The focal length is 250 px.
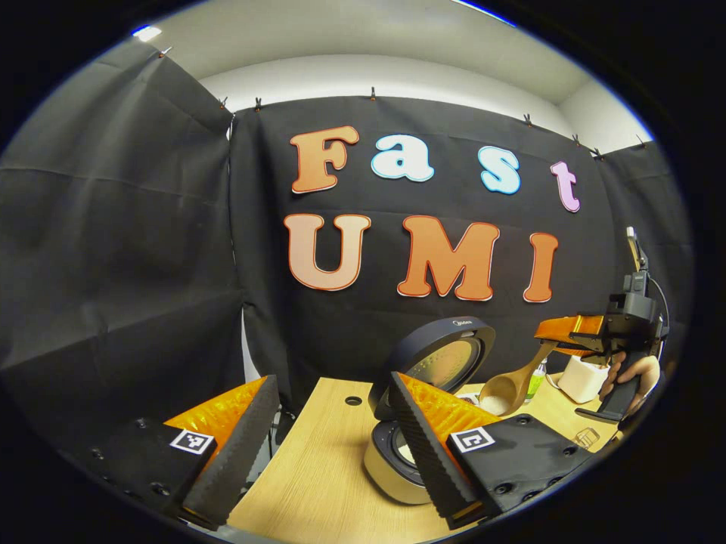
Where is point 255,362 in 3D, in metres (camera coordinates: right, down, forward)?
(-0.492, 0.485, 0.978)

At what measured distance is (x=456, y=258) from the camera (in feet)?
2.76

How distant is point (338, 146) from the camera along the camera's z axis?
842 mm

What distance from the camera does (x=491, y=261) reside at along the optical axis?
0.83 meters

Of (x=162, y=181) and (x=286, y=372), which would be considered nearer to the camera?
(x=162, y=181)

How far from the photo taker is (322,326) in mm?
935

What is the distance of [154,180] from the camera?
441mm

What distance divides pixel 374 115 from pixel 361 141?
0.562 feet

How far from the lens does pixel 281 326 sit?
1.02m

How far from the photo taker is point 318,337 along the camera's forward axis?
945mm

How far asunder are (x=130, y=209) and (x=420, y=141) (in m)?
1.02

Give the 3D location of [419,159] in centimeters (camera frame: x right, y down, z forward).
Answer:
(23.2, -48.9, 82.9)

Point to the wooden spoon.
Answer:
(508,387)

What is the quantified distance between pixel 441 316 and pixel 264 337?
2.495 feet

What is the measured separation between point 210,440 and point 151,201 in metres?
0.71

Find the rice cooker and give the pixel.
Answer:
[383,470]

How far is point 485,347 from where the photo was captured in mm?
394

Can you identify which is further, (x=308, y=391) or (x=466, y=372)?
(x=308, y=391)

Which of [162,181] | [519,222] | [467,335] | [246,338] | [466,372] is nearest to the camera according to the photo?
[467,335]
